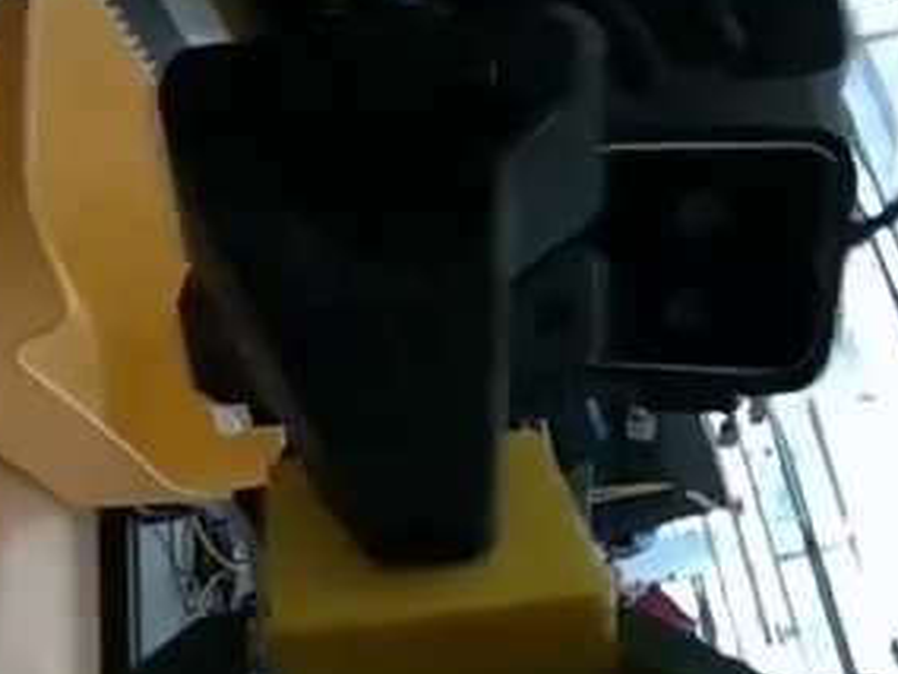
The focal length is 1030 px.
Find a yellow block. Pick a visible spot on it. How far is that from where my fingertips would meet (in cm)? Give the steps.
Where the fingertips would meet: pixel (417, 659), depth: about 10.9 cm
Yellow block: pixel (444, 666), depth: about 9.8 cm
Ahead = object depth - fingertip depth = 9.8 - 10.9 = -1.1 cm
Right of the fingertips: about 0.1 cm
Down from the fingertips: about -0.1 cm
Distance = sqrt(ahead^2 + right^2 + down^2) = sqrt((-1.1)^2 + 0.1^2 + (-0.1)^2) = 1.1 cm
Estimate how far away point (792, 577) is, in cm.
420.1
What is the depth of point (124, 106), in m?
0.548
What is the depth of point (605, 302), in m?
0.191
